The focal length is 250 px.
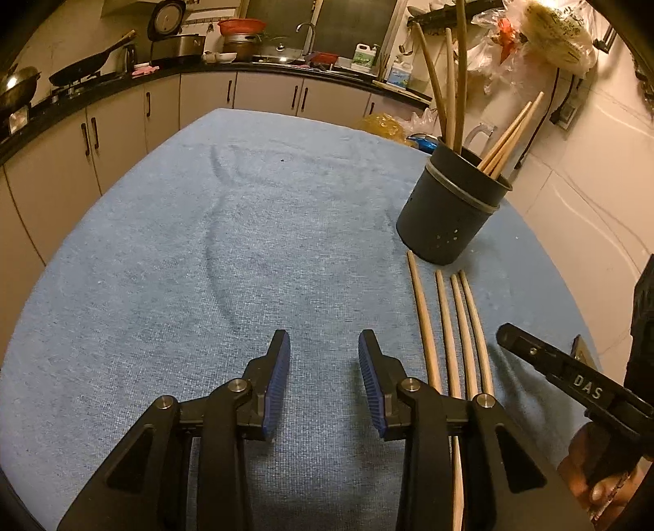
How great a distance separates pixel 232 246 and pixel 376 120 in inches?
26.48

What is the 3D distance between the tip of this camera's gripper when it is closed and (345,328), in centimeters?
2.6

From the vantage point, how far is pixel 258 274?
16.4 centimetres

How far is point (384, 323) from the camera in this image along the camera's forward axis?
163mm

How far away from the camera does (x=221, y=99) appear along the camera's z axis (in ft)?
3.471

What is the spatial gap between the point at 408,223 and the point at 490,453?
0.678 ft

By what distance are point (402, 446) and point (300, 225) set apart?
0.592 ft

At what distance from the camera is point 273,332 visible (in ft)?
0.457

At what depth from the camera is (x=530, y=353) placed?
5.15 inches

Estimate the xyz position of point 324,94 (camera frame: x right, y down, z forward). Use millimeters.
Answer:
(-6, -943, 1086)

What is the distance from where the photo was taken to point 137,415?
8.4 centimetres

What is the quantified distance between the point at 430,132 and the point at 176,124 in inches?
55.43

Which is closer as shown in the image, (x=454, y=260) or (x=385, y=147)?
(x=454, y=260)

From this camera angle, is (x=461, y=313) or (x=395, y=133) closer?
(x=461, y=313)

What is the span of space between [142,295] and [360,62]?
195.3cm

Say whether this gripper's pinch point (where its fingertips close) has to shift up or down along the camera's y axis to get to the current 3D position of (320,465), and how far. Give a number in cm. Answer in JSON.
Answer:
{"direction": "down", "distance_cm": 5.8}

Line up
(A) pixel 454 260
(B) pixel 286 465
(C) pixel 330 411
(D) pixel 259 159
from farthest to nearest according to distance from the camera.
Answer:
(D) pixel 259 159 > (A) pixel 454 260 > (C) pixel 330 411 > (B) pixel 286 465

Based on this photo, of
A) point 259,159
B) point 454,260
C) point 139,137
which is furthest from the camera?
point 139,137

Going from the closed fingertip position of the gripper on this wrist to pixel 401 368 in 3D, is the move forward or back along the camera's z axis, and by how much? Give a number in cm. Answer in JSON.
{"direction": "back", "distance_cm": 4.3}

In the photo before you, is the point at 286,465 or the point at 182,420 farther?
the point at 286,465

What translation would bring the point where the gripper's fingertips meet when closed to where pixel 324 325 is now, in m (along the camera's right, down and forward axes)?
(0.000, -0.002, 0.021)

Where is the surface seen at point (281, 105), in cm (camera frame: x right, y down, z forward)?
(-23.6, -89.9, 112.8)

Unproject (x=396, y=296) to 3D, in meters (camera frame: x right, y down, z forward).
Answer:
(0.053, 0.018, 0.182)

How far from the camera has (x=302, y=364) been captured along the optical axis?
0.130 meters

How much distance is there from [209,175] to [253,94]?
1219 millimetres

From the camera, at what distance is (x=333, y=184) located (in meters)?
0.273

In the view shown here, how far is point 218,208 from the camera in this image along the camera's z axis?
20.0cm
